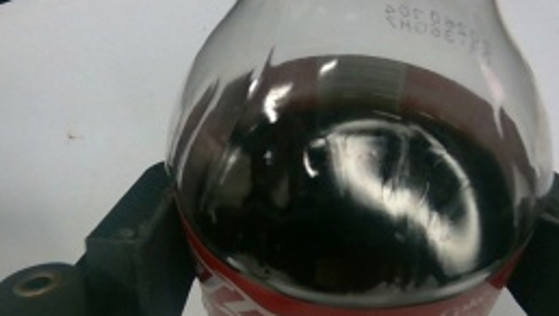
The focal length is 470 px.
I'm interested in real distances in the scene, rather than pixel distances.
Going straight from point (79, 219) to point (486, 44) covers 9.2 inches.
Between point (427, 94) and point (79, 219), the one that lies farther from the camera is point (79, 219).
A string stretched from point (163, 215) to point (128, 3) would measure 13.6 inches.
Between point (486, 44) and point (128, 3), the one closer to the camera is point (486, 44).
